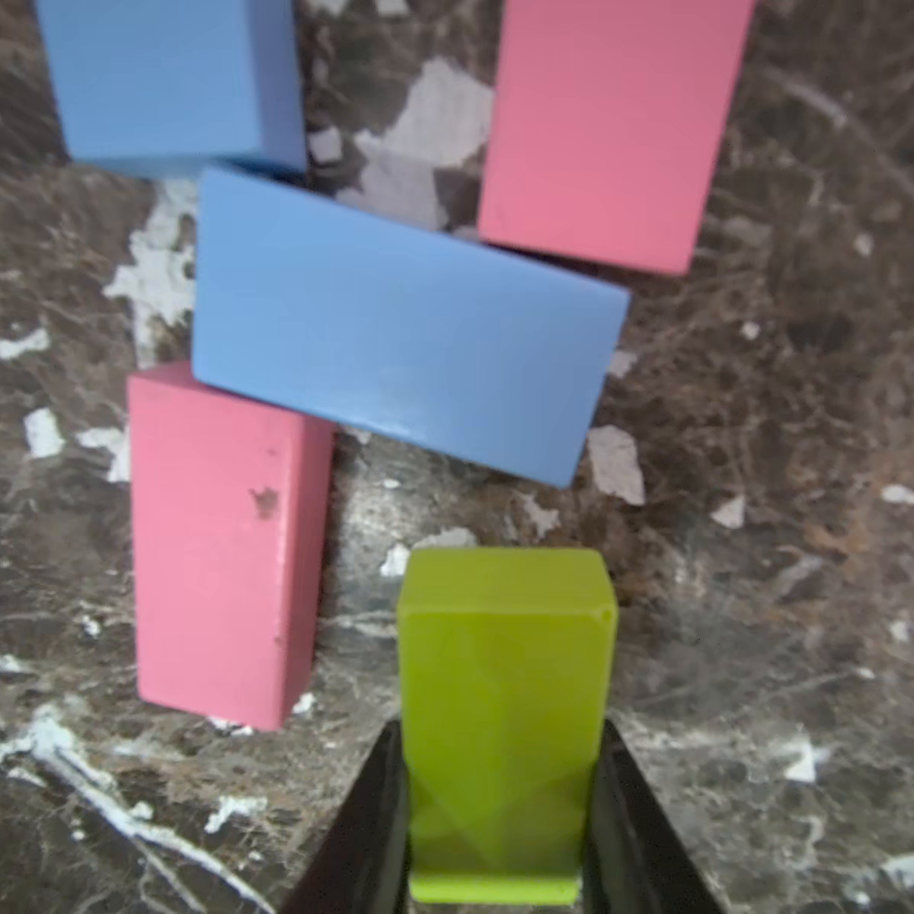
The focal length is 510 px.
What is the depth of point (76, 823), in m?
0.14
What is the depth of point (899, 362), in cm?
8.4
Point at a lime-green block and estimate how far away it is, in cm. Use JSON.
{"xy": [508, 617], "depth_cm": 6.9}
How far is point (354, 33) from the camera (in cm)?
7.6
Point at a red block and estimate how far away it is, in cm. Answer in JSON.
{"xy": [228, 458], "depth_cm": 8.2}
